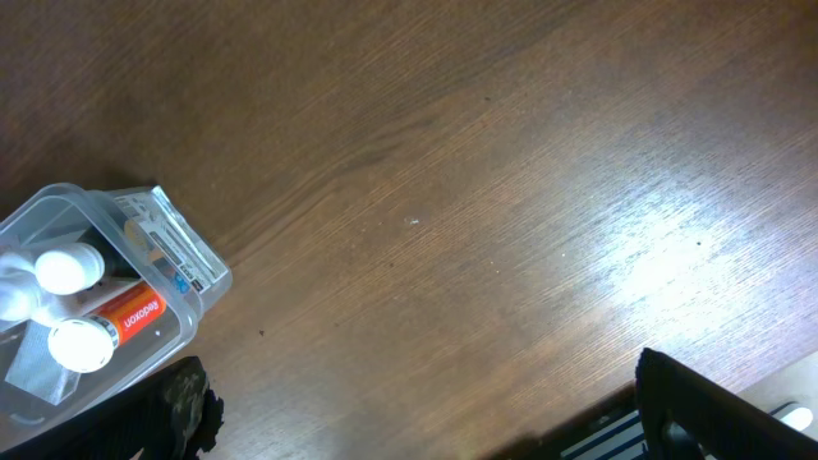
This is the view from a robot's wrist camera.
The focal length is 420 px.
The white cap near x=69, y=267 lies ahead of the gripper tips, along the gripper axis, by 14.6cm.
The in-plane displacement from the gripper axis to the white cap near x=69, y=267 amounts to 20.7cm left and 5.5cm down.
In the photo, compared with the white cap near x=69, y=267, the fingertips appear lower.
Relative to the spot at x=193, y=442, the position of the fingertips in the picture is higher.
